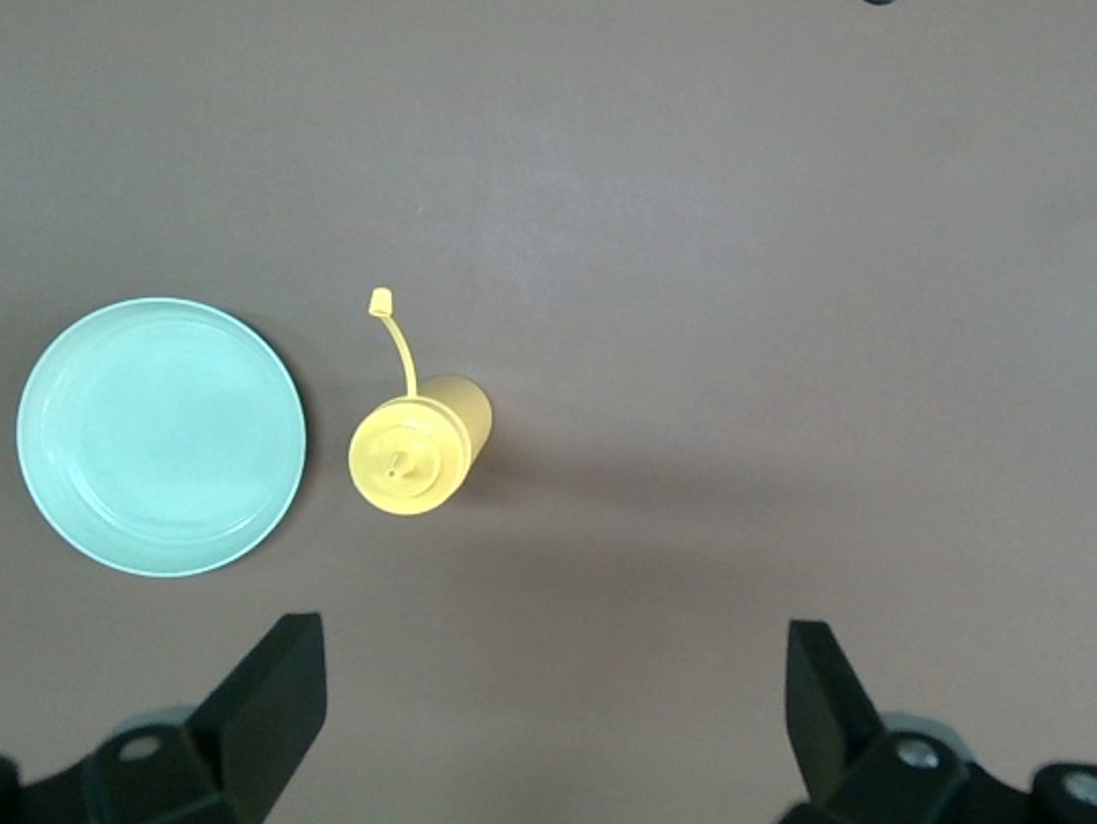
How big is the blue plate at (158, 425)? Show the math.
Real size: about 19.8 cm
Opposite edges: (60, 337), (262, 538)
Size in the image = sqrt((262 - 60)^2 + (538 - 337)^2) = 285 px
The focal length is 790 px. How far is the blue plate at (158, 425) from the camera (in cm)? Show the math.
Distance = focal length * real size / size in the image = 790 * 19.8 / 285 = 54.9 cm
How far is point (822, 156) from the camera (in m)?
0.589
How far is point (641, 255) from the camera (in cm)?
58.6
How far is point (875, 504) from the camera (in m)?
0.604
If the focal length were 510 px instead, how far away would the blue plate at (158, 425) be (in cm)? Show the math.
Distance = focal length * real size / size in the image = 510 * 19.8 / 285 = 35.4 cm
